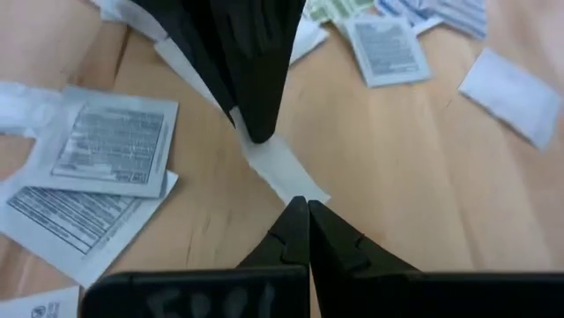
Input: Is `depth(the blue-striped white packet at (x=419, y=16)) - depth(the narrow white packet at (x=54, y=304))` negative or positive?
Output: Positive
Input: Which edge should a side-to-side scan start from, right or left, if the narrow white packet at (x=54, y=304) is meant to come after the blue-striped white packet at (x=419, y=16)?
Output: Right
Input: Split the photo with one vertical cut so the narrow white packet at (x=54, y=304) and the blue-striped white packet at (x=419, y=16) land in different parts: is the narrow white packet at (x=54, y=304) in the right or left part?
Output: Left
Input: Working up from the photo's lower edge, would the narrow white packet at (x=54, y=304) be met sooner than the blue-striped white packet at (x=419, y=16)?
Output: Yes
